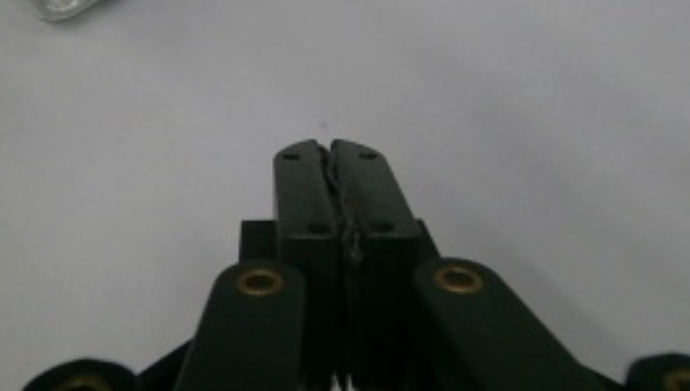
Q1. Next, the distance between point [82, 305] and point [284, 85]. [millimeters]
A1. 89 mm.

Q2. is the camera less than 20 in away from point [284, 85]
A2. Yes.

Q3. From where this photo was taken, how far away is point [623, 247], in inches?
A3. 6.5 in.

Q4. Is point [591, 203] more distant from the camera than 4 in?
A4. Yes.

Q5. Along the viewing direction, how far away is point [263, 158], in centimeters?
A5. 17.1 cm.

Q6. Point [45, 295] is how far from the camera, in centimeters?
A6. 16.2 cm.

